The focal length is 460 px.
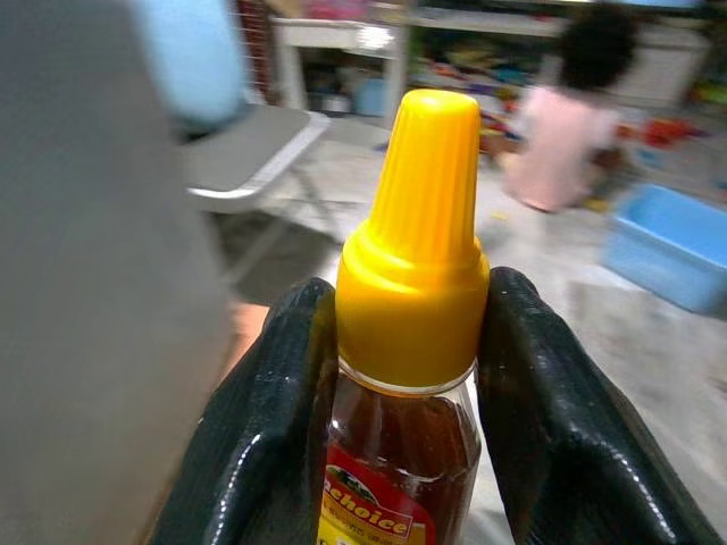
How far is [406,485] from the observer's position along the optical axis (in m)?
0.094

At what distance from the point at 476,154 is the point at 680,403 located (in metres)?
1.128

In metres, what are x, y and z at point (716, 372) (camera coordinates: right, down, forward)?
(0.773, 0.237, 1.000)

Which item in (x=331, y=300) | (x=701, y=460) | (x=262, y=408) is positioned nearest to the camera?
(x=262, y=408)

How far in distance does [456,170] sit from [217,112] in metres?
1.006

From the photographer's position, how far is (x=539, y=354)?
67 millimetres

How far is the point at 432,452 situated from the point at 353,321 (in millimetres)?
33

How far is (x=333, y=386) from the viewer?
0.086 metres

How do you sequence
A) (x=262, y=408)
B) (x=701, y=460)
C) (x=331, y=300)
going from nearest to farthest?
(x=262, y=408) < (x=331, y=300) < (x=701, y=460)

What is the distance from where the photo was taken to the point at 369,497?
97 millimetres

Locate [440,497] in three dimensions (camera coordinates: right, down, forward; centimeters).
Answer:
(1.6, 4.9, 9.6)

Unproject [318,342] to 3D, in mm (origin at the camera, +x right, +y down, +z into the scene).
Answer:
(-7, 12, 73)

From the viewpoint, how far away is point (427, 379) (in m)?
0.084

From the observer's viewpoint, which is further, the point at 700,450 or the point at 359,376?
the point at 700,450

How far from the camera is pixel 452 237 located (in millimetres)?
73

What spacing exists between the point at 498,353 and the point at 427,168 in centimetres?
3.5

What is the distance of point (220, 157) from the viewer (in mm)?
894

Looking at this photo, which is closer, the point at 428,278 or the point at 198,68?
the point at 428,278

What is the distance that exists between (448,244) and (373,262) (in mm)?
13

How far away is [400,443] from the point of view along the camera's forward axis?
90 mm

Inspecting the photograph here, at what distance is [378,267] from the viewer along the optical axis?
7.6 centimetres

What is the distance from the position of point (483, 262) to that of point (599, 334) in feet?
3.729

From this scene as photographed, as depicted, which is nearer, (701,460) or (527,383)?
(527,383)
